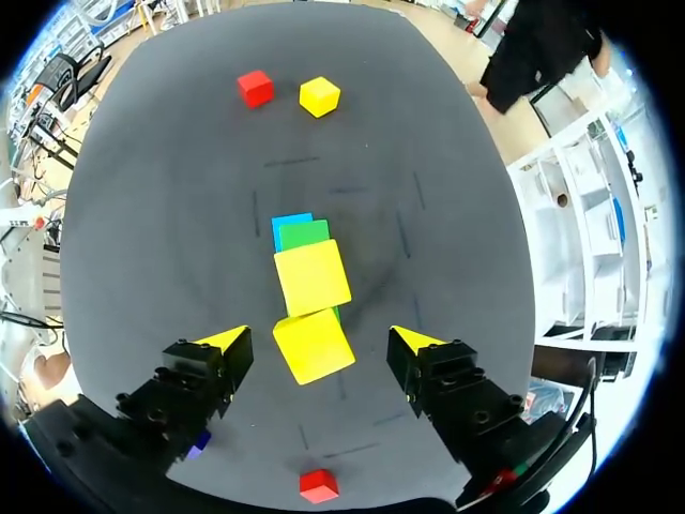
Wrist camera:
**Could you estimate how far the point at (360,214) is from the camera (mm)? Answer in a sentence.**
The depth is 205 mm.

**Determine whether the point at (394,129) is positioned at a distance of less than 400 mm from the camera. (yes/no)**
yes

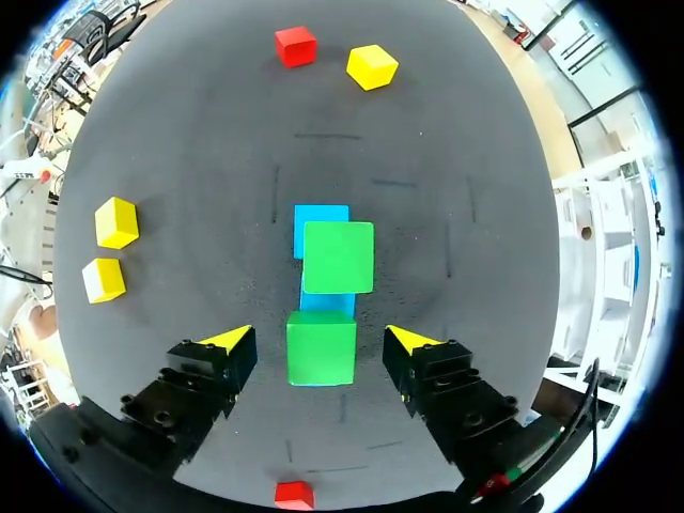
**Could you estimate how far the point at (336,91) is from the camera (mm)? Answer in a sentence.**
The depth is 161 mm.

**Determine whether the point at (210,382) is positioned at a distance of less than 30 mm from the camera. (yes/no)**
no

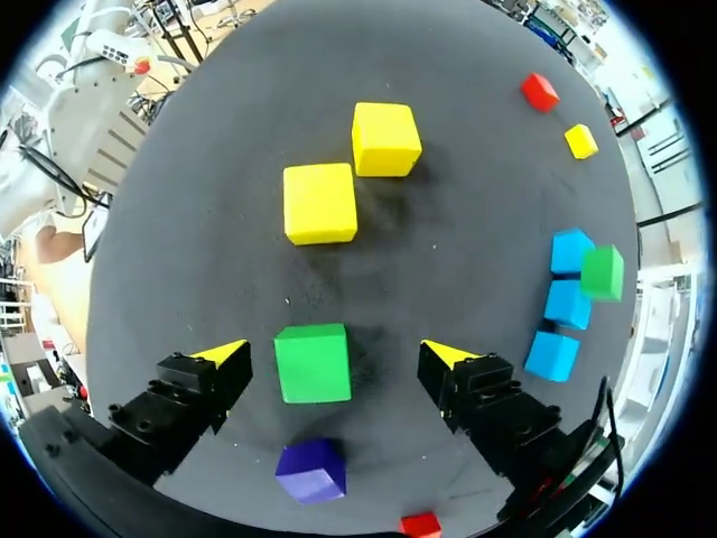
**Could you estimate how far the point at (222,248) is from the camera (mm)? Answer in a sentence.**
The depth is 122 mm.

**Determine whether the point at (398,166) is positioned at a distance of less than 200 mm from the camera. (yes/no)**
yes

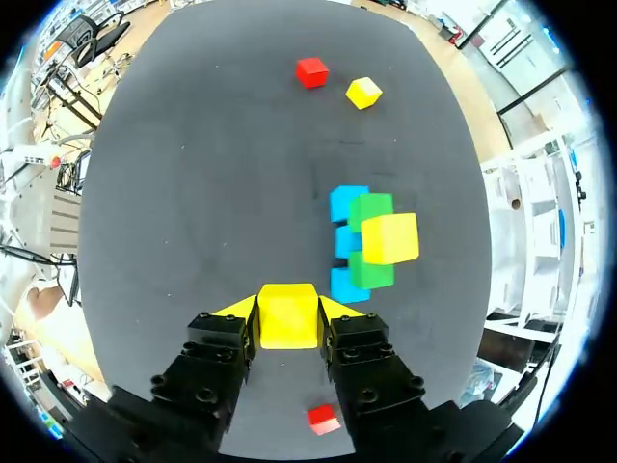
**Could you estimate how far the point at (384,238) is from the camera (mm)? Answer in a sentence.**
The depth is 119 mm.

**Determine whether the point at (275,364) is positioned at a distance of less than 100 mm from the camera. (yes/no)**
no

